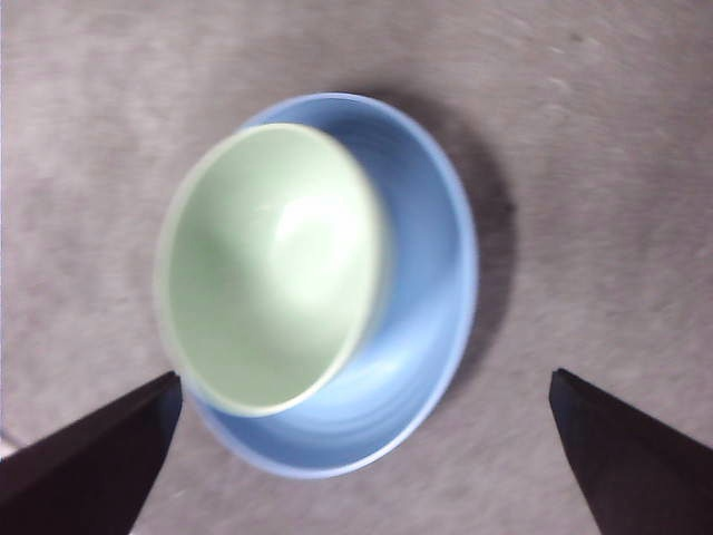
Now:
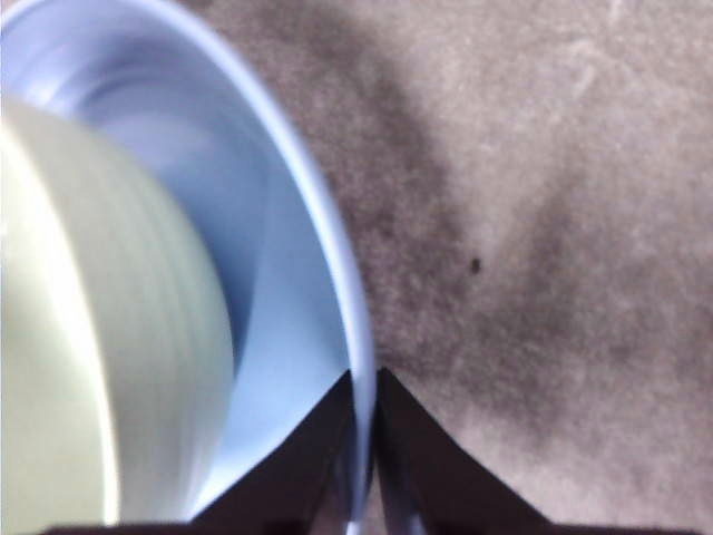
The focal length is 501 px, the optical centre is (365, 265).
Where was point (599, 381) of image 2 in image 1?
[576, 247]
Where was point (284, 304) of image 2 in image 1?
[409, 242]
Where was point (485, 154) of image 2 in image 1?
[510, 154]
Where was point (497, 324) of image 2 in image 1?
[524, 232]
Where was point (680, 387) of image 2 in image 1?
[611, 241]
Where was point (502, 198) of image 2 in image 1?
[520, 172]
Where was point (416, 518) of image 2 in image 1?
on the gripper
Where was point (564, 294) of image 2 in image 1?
[554, 210]
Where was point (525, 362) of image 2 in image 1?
[539, 247]
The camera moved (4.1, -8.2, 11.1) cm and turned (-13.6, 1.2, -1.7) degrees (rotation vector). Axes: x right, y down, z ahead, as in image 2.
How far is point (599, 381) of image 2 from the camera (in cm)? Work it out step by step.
In image 1: (576, 247)
Lens distortion: small
Corrected for the turn = (576, 247) rotated by (13.6, -1.2, 1.7) degrees = (573, 132)
Disparity in y = 132 − 381 = -249 px
Pixels from centre = 132 − 265 = -133 px
Depth = (focal length × move down − pixels from centre × move ahead) ÷ disparity = (501 × (-8.2) − (-133) × 11.1) ÷ (-249) = (-4108.2 − (-1476.3)) ÷ (-249) = -2631.9 ÷ (-249) = 10.6 cm
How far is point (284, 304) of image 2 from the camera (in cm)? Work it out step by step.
In image 1: (409, 242)
Lens distortion: small
Corrected for the turn = (409, 242) rotated by (13.6, -1.2, 1.7) degrees = (402, 121)
Disparity in y = 121 − 304 = -183 px
Pixels from centre = 121 − 265 = -144 px
Depth = (focal length × move down − pixels from centre × move ahead) ÷ disparity = (501 × (-8.2) − (-144) × 11.1) ÷ (-183) = (-4108.2 − (-1598.4)) ÷ (-183) = -2509.8 ÷ (-183) = 13.7 cm
